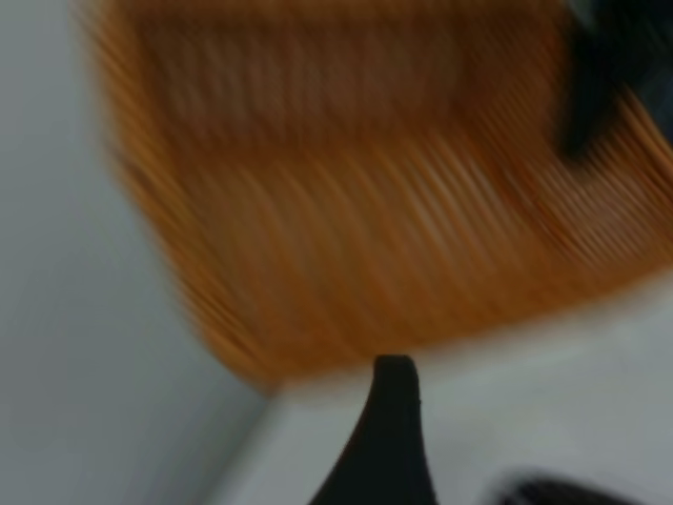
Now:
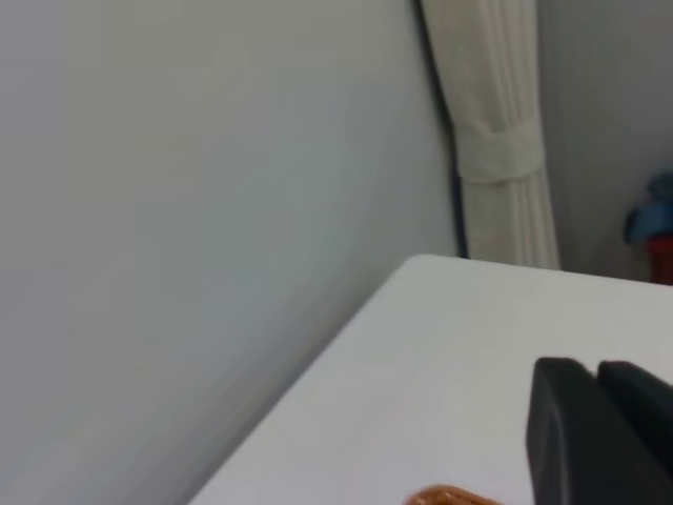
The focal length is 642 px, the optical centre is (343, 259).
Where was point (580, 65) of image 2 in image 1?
out of view
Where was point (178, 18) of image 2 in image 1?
out of view
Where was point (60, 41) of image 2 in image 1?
out of view
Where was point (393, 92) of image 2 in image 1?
out of view
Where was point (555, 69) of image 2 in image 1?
out of view
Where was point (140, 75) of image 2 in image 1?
out of view
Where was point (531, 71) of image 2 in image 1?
out of view
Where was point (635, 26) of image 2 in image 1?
out of view
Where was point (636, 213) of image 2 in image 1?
out of view
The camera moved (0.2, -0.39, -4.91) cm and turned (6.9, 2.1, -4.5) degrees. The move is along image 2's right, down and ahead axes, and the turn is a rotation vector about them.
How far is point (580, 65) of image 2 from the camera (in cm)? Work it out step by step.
Match in image 1: out of view, so can't triangulate
Depth by eye ≈ 130.6 cm
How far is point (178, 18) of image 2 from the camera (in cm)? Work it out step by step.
Match in image 1: out of view, so can't triangulate
Depth by eye ≈ 65.3 cm
